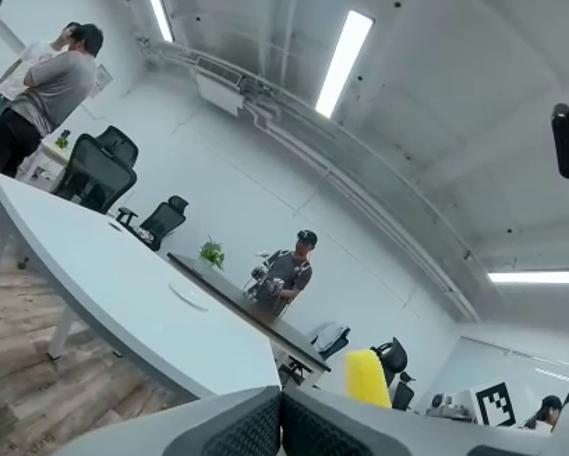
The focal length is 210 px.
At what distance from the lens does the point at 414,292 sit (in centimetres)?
323.6

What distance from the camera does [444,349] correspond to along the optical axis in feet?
9.864

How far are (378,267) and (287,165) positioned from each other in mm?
2238

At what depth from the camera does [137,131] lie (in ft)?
11.288

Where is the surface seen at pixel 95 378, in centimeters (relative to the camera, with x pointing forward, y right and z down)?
(68.0, -101.1, 72.5)

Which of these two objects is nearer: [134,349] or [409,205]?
[134,349]

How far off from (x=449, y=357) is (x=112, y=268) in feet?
15.385

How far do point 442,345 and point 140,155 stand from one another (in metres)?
6.510

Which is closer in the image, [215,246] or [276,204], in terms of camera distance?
[215,246]

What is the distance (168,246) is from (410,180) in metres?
4.025

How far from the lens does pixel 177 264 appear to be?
3.683 ft

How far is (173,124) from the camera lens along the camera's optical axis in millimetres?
3561

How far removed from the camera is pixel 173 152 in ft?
11.159

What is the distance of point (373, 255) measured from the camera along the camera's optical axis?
10.851 ft

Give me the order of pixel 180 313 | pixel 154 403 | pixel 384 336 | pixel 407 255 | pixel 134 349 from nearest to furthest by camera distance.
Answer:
pixel 134 349 → pixel 180 313 → pixel 154 403 → pixel 384 336 → pixel 407 255

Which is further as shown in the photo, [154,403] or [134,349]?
[154,403]

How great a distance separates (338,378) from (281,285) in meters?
2.112

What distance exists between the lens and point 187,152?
343.1cm

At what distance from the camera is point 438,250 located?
3.179 m

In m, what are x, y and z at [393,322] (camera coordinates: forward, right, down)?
(3.037, 1.856, 1.501)

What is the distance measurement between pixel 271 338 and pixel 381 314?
266.8 centimetres

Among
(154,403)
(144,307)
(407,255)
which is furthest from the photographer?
(407,255)

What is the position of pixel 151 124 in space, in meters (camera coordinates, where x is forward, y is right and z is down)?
(3.512, -2.405, -2.032)
